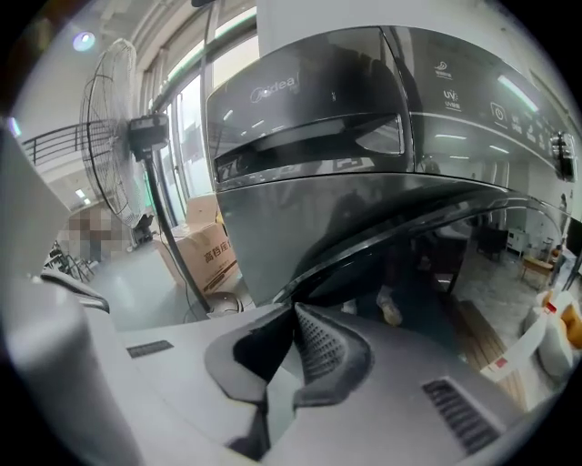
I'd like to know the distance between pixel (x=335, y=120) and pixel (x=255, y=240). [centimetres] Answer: Estimated: 15.0 centimetres.
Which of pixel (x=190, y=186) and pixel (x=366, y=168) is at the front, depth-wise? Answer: Pixel (x=366, y=168) is closer.
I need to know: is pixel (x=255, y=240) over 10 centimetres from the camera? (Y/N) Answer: Y.
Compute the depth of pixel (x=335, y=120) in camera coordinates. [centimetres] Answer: The depth is 8.3 centimetres.
